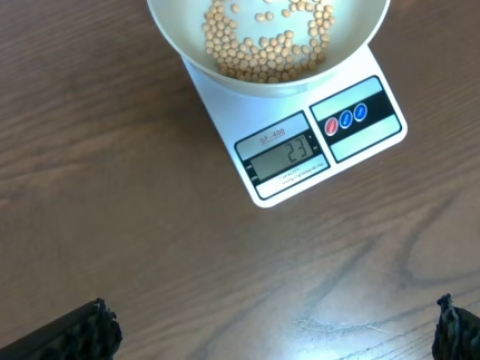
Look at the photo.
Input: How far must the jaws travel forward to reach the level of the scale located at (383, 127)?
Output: approximately 243 mm
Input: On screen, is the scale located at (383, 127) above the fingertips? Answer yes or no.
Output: yes
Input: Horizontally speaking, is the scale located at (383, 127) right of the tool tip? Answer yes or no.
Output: yes
